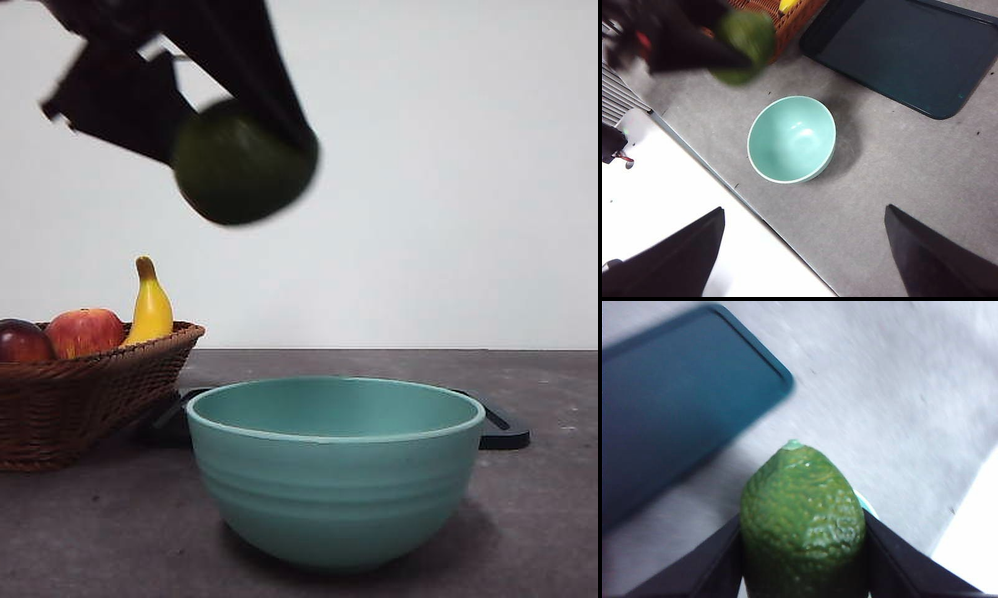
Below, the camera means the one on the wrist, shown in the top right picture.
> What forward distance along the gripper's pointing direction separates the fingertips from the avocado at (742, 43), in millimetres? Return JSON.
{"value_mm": 150}
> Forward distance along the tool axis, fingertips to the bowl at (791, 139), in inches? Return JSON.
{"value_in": 10.9}
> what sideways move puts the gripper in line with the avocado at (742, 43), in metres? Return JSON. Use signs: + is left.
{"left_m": 0.053}
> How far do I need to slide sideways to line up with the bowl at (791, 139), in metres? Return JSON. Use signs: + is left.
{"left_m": 0.020}
